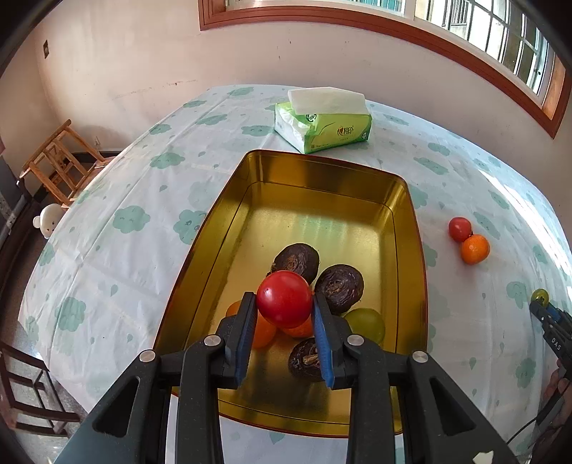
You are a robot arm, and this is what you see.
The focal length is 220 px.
Is the width of the red tomato at (282,295) over 5.3cm?
Nope.
If the green tomato at (366,323) were pushed to the green tissue pack at (312,129), would it move closer to the viewer or farther from the viewer?
farther
On the screen, which way vertically is the green tissue pack at (312,129) from the red tomato at (282,295)? Up or down?
up
quick depth q: does the red tomato at (282,295) need to go farther from the cam or closer to the cam to get to the green tissue pack at (312,129)?
farther
